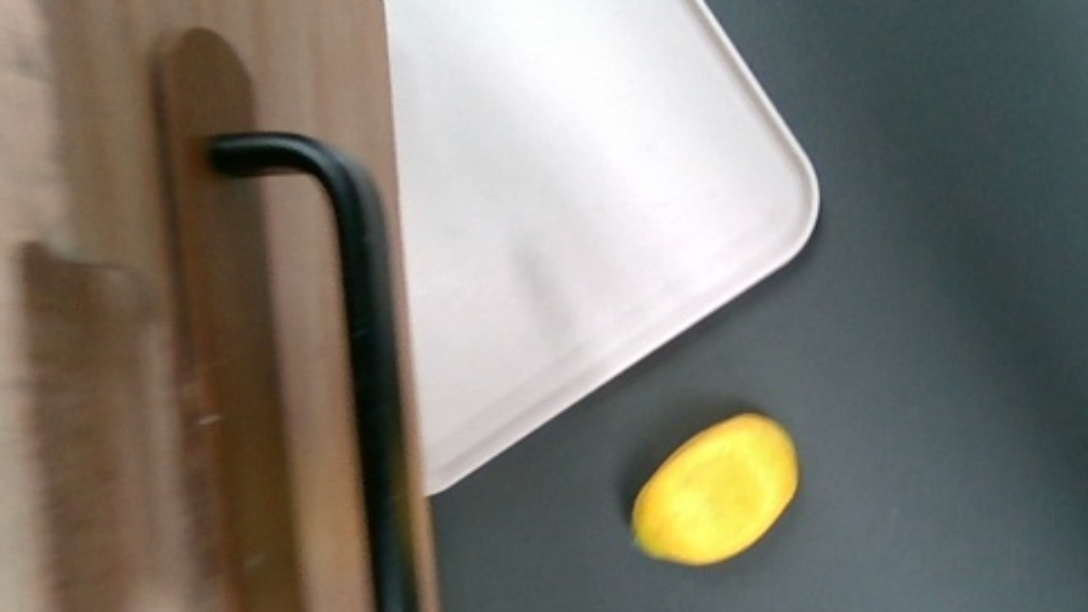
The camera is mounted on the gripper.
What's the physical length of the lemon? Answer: 8.4cm
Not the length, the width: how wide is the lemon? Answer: 5.5cm
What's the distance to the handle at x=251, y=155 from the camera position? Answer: 18.4cm
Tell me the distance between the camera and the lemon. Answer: 39.2cm
